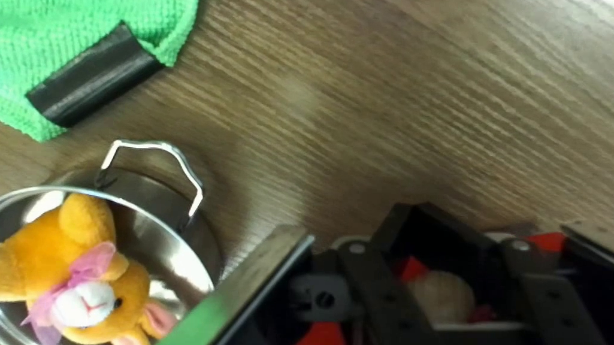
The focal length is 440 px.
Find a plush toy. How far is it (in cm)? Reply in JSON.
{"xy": [57, 267], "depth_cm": 16.6}
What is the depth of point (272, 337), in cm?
9.4
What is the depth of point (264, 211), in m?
0.194
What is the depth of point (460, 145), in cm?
17.8
